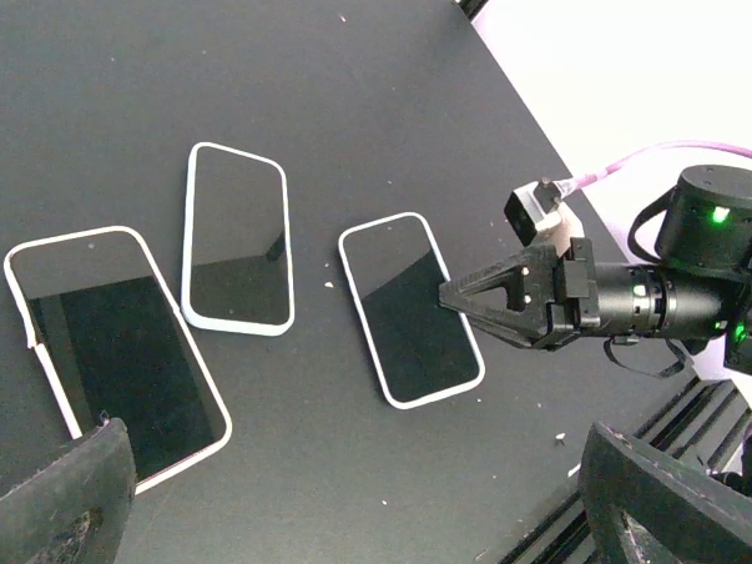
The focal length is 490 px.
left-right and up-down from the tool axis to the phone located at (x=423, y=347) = 5 cm right, then 15 cm down
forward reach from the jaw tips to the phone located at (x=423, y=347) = 27 cm
